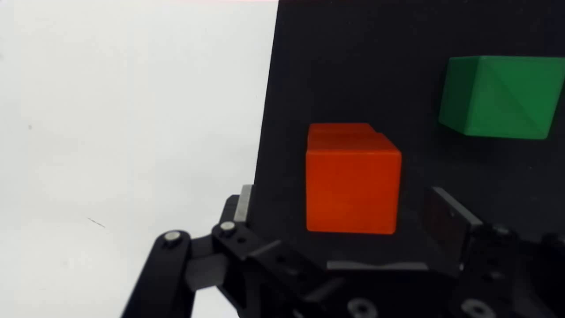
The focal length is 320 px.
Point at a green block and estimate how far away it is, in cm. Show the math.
Location: (502, 96)
Edges: (499, 137), (503, 56)
Span in pixels = √((503 − 499)² + (137 − 56)²) = 81 px
Physical span ≈ 5.0 cm
Distance = focal length × physical span ÷ span in pixels = 320 × 5.0 ÷ 81 = 19.8 cm
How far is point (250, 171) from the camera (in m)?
0.304
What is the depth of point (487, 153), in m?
0.268
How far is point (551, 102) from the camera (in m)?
0.196
